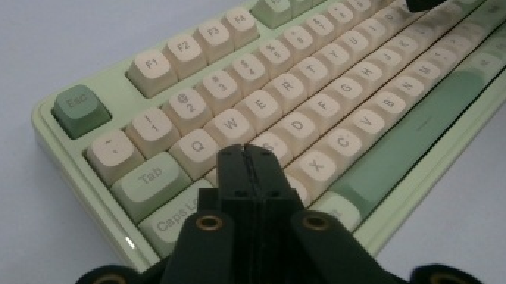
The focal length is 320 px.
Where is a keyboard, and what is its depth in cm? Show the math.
Pixel: (359, 84)
Endpoints: (36, 136), (500, 104)
Size in pixels = √((500 − 36)² + (136 − 104)²) = 465 px
Actual size ≈ 23.6 cm
Depth = focal length × actual size / size in pixels = 320 × 23.6 / 465 = 16.2 cm
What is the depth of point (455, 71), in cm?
18.0
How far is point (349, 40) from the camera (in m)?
0.18
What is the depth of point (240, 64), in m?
0.16
